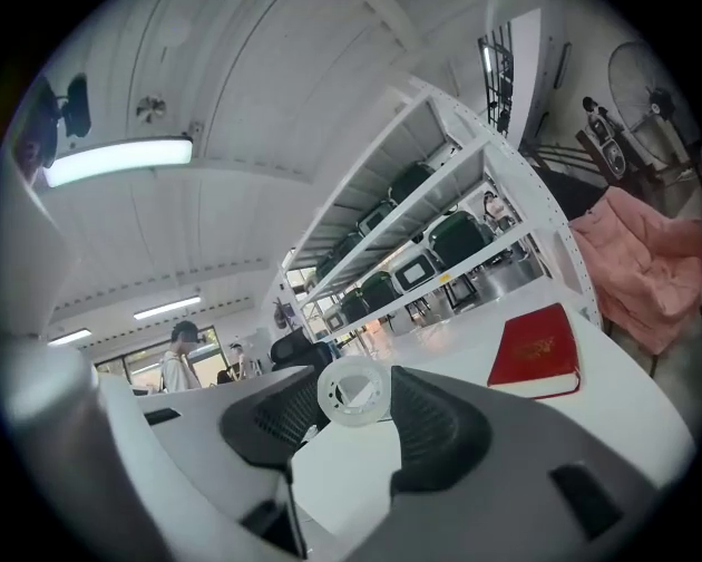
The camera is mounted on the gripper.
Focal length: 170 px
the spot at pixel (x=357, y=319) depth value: 1.50 m.
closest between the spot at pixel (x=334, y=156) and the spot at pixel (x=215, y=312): The spot at pixel (x=334, y=156).
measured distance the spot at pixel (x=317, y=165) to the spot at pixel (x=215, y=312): 4.37 m.
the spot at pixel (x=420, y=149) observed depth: 1.10 m.
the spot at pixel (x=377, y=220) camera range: 1.15 m.
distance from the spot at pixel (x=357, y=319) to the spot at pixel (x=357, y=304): 0.14 m.
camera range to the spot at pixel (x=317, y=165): 2.01 m.
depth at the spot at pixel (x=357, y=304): 1.47 m.
